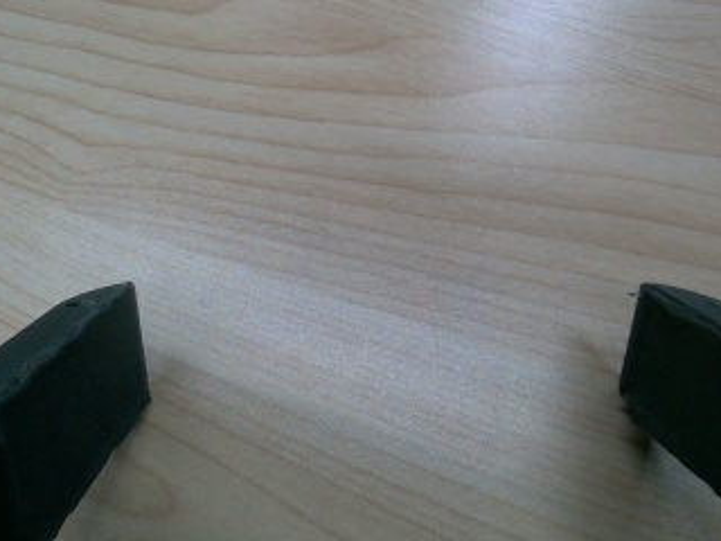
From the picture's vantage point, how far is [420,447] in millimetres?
92

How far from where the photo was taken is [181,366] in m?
0.10

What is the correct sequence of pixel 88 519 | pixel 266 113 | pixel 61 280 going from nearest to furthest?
1. pixel 88 519
2. pixel 61 280
3. pixel 266 113

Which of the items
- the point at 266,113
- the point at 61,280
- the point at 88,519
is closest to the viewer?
the point at 88,519

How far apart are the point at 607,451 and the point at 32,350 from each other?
0.10m

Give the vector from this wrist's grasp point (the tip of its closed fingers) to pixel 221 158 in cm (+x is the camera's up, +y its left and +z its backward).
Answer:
(3.4, 3.9, -0.8)

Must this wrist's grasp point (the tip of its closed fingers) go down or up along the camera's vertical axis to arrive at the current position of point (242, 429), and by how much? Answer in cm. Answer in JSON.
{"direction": "down", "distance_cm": 2.4}

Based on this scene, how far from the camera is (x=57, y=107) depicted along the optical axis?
0.13m

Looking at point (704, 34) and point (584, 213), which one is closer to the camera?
point (584, 213)

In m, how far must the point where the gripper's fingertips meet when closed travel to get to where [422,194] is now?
0.03

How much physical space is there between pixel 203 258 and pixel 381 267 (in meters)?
0.04

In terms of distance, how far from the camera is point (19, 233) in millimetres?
109

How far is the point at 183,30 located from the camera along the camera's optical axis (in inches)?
5.57

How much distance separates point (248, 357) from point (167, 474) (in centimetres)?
2.6

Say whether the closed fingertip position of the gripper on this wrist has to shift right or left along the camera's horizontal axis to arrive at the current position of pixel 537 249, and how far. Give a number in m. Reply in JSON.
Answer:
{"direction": "right", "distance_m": 0.035}

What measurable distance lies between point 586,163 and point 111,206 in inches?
4.56

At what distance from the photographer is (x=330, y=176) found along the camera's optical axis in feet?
0.39

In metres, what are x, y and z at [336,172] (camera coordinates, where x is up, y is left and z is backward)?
(0.024, 0.006, -0.119)

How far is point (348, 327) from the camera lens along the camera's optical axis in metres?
0.10

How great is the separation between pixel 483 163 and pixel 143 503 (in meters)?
0.10

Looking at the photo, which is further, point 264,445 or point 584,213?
point 584,213

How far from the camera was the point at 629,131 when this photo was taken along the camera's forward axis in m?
0.13

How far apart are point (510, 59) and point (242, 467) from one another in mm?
126

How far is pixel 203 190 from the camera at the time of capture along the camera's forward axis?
116mm

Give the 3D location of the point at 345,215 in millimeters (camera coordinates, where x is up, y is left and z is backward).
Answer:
(13, 4, -114)

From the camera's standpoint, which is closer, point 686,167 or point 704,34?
point 686,167

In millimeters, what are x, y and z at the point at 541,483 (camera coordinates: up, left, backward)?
(-38, -33, -89)
